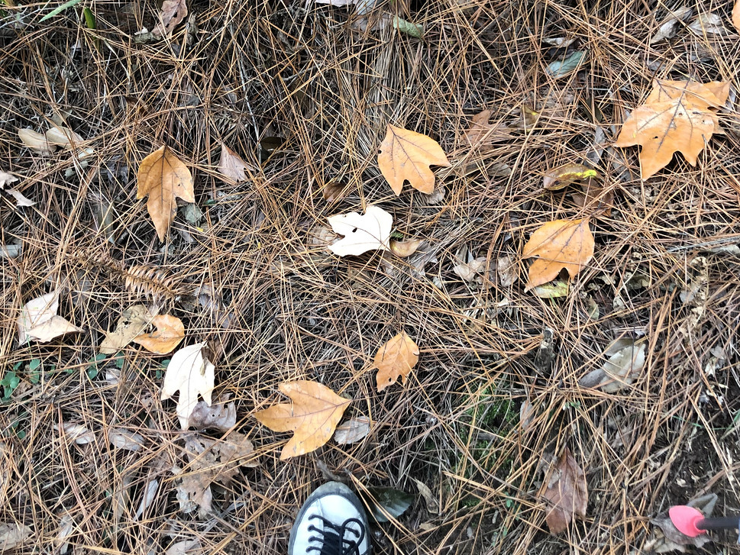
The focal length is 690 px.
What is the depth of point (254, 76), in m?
0.930
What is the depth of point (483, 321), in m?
0.816
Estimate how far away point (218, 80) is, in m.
0.939
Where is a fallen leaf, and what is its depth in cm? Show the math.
Location: (673, 122)
Opposite edges: (617, 146), (728, 82)
Apparent span = sqrt((728 - 617)^2 + (146 - 82)^2) = 128 px
True span: about 15.0 cm
Depth = focal length * true span / apparent span = 690 * 15.0 / 128 = 80.9 cm
